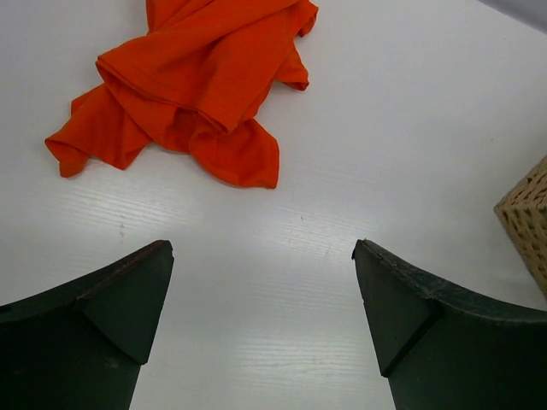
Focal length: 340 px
How far is the surface at (149, 195) from me, looking through this camera? Answer in mm. No need to be exact. Digits only.
321

Can you see the tabletop? Reply YES or NO.
YES

How far is the surface at (207, 179) from the surface at (289, 229)? Answer in mm. No need to be exact. Digits only.
101

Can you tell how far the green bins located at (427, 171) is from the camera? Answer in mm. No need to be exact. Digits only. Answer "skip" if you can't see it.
skip

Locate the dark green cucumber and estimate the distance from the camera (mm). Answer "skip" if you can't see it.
skip

